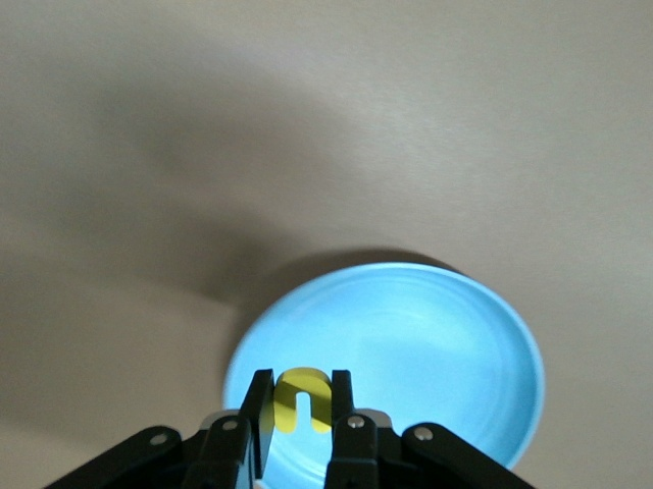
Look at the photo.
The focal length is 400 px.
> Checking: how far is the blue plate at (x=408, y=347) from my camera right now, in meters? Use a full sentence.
Measured from the camera, the blue plate at (x=408, y=347) is 0.249m away.
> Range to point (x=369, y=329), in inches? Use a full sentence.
Point (x=369, y=329) appears at a camera distance of 9.6in.
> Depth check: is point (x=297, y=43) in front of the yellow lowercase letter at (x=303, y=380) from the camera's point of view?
No
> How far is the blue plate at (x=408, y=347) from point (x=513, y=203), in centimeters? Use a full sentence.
The real-world distance between the blue plate at (x=408, y=347) and point (x=513, y=203) is approximately 10.8cm.
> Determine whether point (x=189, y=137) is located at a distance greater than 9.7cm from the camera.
Yes
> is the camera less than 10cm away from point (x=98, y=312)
No
